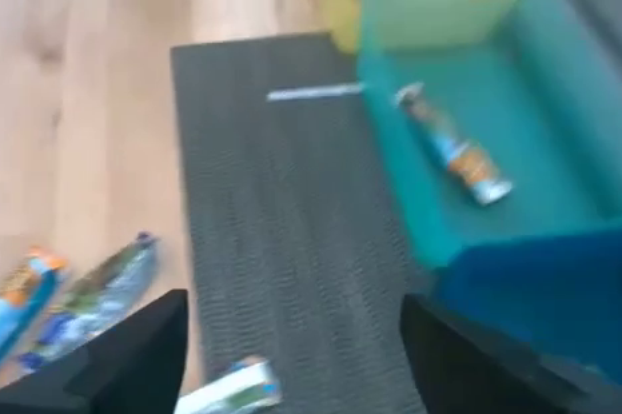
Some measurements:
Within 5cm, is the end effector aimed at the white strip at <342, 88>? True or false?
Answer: false
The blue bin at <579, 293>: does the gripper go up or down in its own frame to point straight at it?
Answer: down
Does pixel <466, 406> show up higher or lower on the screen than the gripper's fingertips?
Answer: lower
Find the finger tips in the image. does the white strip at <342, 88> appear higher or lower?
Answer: higher
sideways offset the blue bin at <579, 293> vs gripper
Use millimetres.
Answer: right by 251mm
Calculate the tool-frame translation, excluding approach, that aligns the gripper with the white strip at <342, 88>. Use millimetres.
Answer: right by 79mm; up by 46mm
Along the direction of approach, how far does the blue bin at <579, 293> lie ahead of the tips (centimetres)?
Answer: 21.1cm
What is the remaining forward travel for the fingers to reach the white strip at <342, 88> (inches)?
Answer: 14.6in
